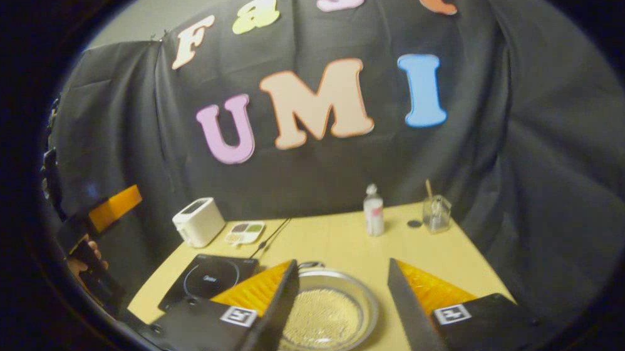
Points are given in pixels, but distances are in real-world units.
### How far are the point at <391, 249> and the point at <356, 99> from each other? Say it as you would aloud.
Twenty-two inches

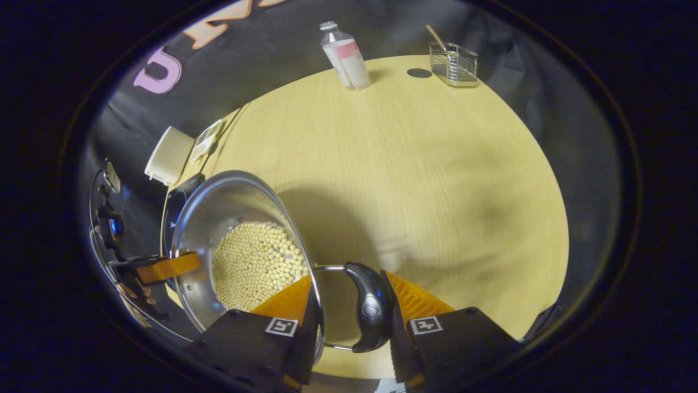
### How far are the point at <352, 199> and the point at <441, 249> from each other? Say it as you would aloud.
Four inches

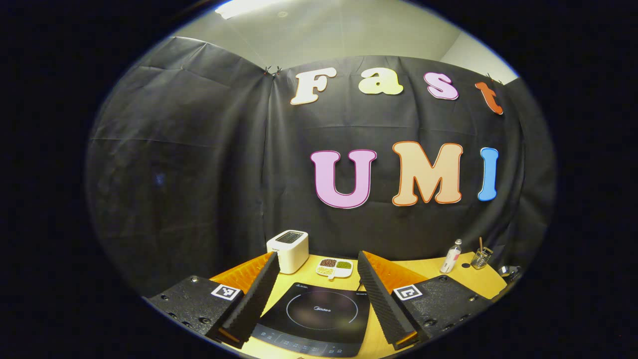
### How far are the point at <362, 89> and the point at <315, 236> from each other? Say it as you would aloud.
Thirty-five inches

